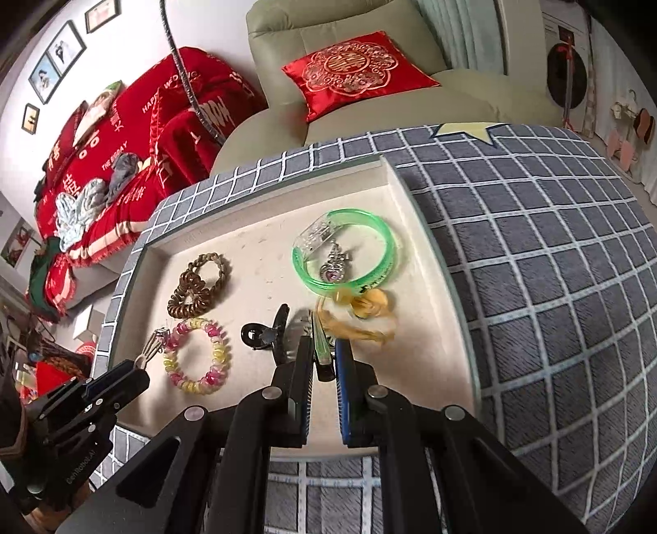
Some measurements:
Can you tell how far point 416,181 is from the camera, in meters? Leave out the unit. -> 0.214
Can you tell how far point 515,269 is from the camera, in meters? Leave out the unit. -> 0.141
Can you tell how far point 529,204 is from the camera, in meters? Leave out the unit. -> 0.162
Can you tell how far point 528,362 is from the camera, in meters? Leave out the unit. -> 0.109
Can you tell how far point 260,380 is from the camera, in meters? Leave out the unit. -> 0.157
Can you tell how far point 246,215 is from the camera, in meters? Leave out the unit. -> 0.239
